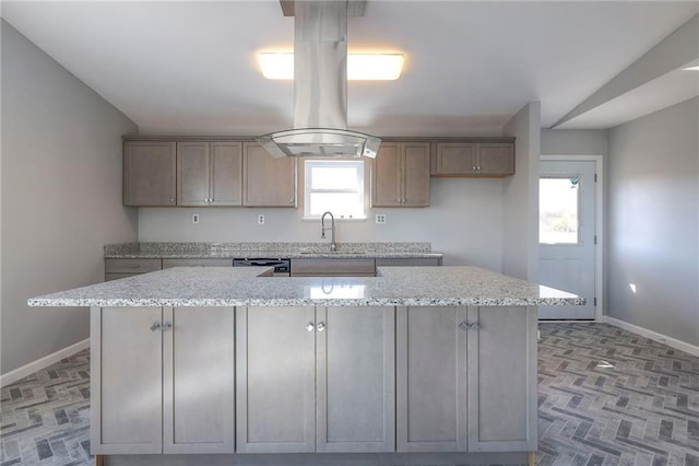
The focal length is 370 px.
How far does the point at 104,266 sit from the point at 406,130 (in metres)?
3.78

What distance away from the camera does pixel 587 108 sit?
3.88 meters

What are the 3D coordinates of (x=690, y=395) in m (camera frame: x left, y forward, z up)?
(-2.44, 2.67, -1.16)

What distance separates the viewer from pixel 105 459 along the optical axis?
182 centimetres

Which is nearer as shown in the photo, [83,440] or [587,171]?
[83,440]

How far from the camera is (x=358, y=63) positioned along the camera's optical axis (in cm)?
328

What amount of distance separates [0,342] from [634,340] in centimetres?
575

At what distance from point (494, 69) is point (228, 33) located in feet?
7.66

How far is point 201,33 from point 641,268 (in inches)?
195

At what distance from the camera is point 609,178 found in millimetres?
4566

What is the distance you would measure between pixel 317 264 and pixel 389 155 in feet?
4.96

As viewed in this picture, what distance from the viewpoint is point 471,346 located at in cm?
178

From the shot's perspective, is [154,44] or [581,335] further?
[581,335]

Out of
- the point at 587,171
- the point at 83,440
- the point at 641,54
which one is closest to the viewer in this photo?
the point at 83,440

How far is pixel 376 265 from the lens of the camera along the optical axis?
13.3 feet

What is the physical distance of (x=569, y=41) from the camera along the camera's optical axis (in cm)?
299

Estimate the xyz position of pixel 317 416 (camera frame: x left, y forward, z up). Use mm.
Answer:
(153, 1770, -870)

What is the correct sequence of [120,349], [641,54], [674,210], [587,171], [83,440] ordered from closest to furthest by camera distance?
[120,349]
[83,440]
[641,54]
[674,210]
[587,171]

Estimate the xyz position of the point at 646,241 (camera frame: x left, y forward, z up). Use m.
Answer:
(-3.20, 4.02, -0.09)

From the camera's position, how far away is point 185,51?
3.20 metres

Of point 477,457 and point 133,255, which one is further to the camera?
point 133,255

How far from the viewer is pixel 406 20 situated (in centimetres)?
279

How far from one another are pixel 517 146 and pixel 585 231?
148cm
